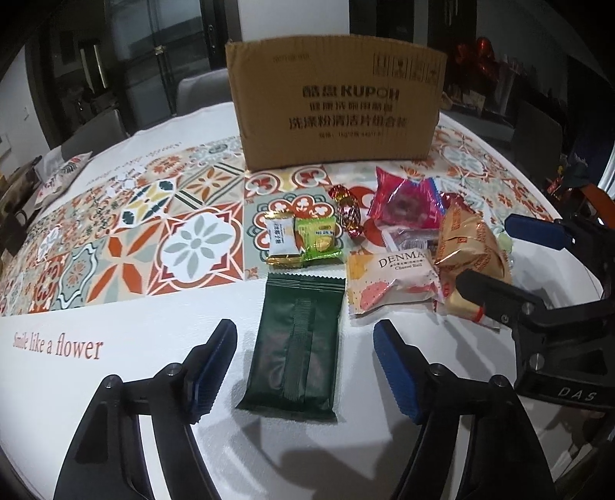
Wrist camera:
The camera is separated from the point at [227, 141] by 32.5 centimeters.
The scene depth at the dark green packet @ [298, 338] is 13.1 centimeters.
In this image, the depth of the point at [478, 165] is roughly 26.8 centimeters.
Checking the pink DENMA packet @ [392, 280] against the brown cardboard box @ [337, 95], the one with less depth is the pink DENMA packet.
The camera is separated from the table @ [127, 307] by 15.5 centimeters.
The point at [300, 91] has a depth from the camera of 18.1 centimeters.
